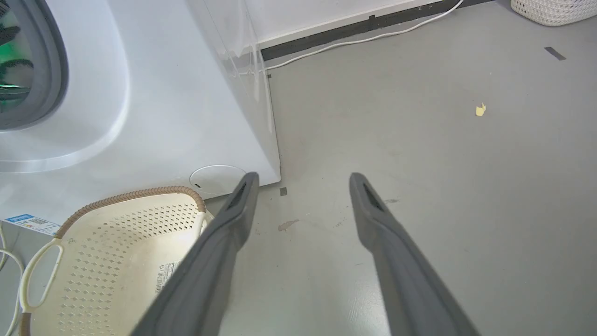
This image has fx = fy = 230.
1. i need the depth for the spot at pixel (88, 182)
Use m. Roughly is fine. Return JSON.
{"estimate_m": 0.40}
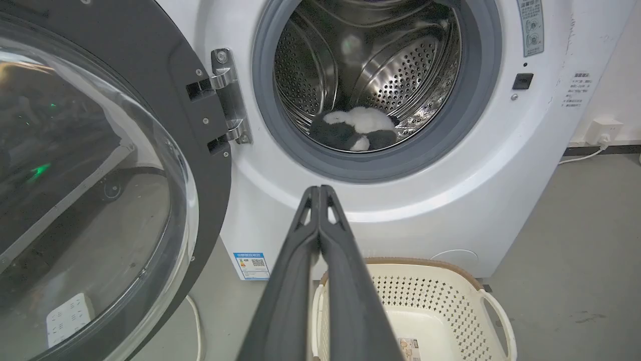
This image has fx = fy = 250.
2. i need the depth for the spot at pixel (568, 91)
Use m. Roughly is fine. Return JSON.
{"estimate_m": 0.31}
